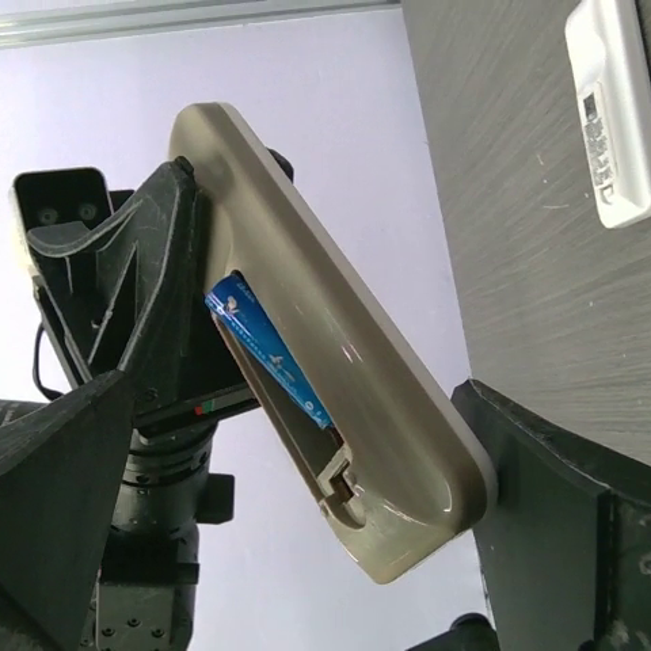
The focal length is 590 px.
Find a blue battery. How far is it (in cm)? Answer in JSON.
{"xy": [233, 304], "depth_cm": 14.3}
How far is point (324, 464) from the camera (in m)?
0.135
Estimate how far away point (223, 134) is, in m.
0.155
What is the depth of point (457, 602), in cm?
71.4
